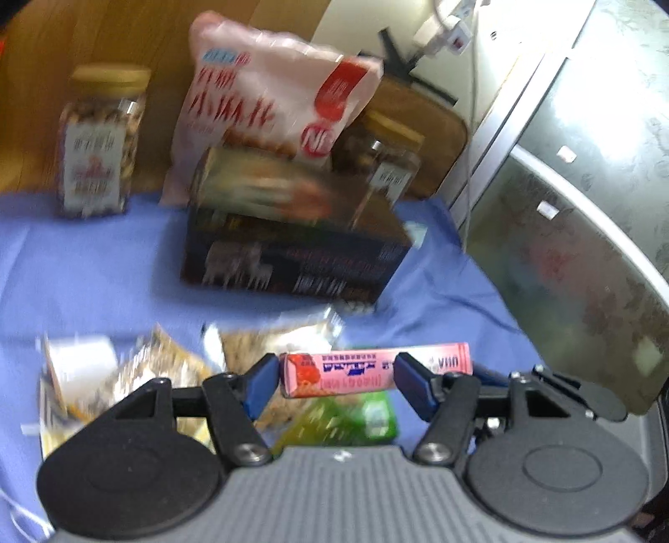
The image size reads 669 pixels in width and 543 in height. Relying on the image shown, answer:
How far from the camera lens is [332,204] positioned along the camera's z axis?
27.3cm

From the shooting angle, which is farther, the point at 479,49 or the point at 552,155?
the point at 552,155

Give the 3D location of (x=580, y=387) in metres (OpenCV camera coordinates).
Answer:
(0.170, 0.072, 0.166)

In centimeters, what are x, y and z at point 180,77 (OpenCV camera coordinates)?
(-18.3, -23.8, 25.9)

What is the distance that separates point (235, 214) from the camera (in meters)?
0.212

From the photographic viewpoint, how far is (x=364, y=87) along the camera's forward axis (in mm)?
327

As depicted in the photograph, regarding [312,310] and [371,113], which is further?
[371,113]

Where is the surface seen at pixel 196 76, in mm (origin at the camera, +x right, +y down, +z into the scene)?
(-151, -219, 242)

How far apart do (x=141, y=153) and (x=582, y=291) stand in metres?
0.695

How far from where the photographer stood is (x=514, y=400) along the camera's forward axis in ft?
0.249

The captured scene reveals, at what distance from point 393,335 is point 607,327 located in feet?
1.386

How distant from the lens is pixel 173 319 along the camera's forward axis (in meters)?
0.206

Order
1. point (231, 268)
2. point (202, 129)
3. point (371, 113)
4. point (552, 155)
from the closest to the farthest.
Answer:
point (231, 268) → point (202, 129) → point (371, 113) → point (552, 155)

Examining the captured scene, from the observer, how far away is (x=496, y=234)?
1.836 feet

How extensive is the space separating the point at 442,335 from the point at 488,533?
305 mm

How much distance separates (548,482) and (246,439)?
0.217 feet

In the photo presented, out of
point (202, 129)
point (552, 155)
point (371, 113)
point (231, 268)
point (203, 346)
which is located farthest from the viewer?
point (552, 155)

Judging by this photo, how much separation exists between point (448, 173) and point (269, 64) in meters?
0.457

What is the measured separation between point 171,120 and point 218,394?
346mm

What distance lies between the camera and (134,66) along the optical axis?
218mm

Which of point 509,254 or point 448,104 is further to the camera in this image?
point 509,254

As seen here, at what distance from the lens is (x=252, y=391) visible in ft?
0.323

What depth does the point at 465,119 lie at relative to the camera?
1.678 feet
